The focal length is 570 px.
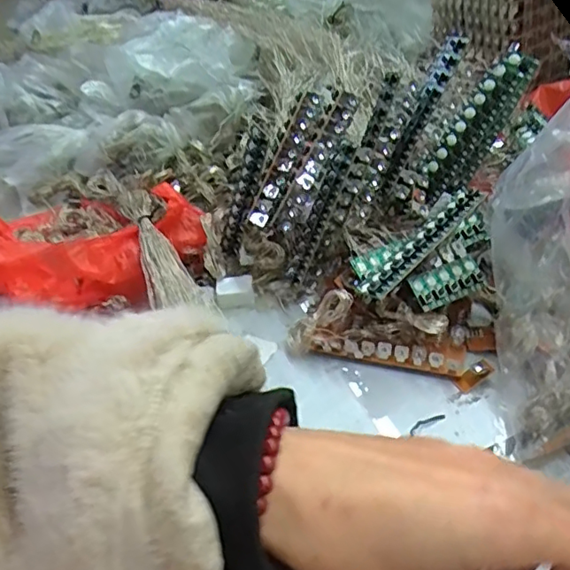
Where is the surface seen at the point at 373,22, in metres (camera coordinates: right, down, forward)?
(0.099, -0.292, 0.630)

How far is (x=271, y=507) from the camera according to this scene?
0.166 meters

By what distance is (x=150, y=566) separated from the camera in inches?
5.94

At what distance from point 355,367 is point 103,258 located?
179 mm

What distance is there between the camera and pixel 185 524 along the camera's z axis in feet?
0.493

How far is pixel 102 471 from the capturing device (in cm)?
15.0

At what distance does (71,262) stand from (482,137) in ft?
0.897

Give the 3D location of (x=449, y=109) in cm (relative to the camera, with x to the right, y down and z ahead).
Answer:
(9.5, -10.1, 32.6)

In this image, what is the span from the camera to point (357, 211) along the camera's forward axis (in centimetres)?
34.2

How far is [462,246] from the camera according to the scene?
0.341 m

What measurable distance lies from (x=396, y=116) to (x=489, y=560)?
0.240 meters

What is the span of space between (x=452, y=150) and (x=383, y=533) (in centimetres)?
25.2

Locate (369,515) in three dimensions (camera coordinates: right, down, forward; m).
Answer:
(0.025, 0.068, 0.166)

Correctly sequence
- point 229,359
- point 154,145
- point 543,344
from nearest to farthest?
1. point 229,359
2. point 543,344
3. point 154,145

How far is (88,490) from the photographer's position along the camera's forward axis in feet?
0.486

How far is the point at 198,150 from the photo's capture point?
0.462 metres

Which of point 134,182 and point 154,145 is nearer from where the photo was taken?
point 134,182

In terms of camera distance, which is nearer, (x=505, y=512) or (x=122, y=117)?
(x=505, y=512)

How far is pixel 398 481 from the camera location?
174 mm

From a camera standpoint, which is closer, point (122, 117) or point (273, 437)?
point (273, 437)

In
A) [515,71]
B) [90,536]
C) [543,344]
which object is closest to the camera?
[90,536]

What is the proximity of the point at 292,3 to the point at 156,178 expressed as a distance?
30.8 centimetres

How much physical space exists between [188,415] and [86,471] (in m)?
0.032
